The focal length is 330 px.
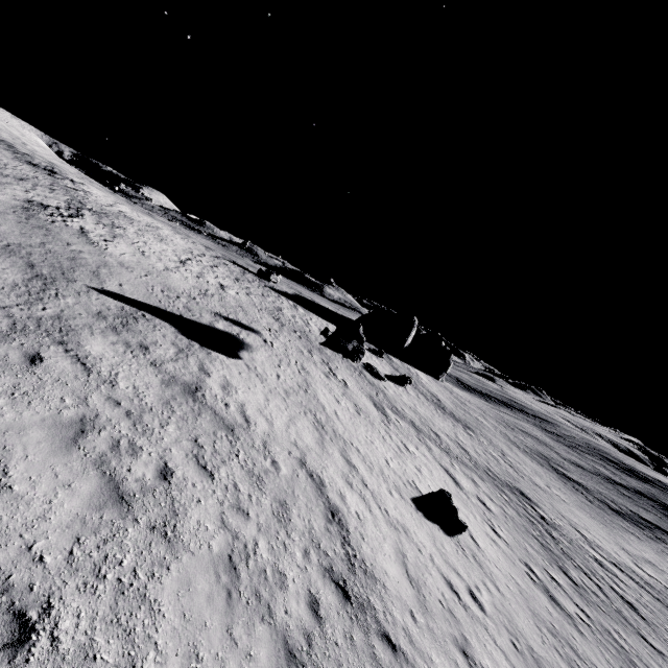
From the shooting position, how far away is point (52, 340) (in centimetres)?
880

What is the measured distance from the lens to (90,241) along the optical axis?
16516 mm

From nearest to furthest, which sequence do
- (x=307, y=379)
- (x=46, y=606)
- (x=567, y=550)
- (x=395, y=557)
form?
1. (x=46, y=606)
2. (x=395, y=557)
3. (x=307, y=379)
4. (x=567, y=550)

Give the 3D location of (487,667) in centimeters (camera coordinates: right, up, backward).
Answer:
(390, -845, -846)

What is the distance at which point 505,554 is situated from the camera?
49.3ft

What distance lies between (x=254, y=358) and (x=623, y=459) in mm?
88436

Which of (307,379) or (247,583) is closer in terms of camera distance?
(247,583)

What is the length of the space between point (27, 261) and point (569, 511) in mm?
39913

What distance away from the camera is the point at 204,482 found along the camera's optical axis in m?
7.84

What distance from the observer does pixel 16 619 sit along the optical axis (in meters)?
4.16

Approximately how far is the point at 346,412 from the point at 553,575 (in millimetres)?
12498

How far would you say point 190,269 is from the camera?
23.3 meters

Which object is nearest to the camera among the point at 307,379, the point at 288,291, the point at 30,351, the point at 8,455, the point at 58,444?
the point at 8,455

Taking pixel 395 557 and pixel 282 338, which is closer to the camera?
pixel 395 557

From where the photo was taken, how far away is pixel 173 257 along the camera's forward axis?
23.2 meters

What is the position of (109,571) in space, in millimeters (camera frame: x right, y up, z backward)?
(-3488, -3682, -5180)

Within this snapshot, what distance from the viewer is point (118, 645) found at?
4.53m

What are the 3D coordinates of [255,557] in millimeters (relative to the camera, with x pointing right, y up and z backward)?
(-1647, -4679, -6980)

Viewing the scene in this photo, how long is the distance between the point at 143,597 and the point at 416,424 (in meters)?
23.0

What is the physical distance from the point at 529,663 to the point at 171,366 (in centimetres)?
1396

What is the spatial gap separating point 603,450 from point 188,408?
92355 millimetres

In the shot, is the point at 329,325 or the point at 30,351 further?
the point at 329,325

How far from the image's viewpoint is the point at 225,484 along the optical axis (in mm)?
8211
